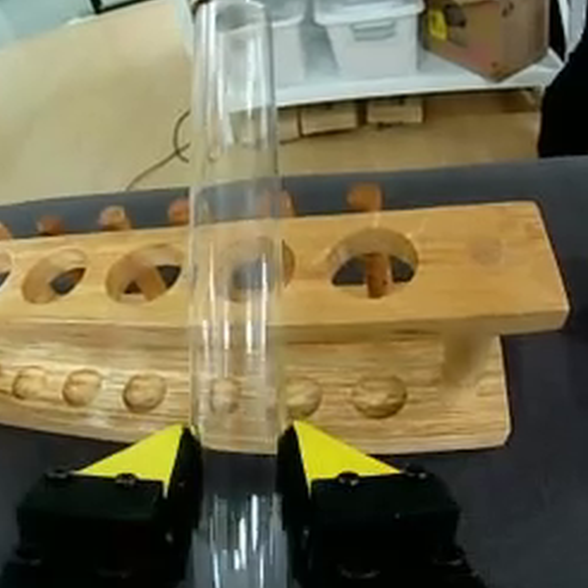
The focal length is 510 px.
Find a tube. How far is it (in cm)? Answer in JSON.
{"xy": [240, 273], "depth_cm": 10.8}
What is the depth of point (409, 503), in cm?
7.3
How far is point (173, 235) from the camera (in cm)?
14.0
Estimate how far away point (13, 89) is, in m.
2.613
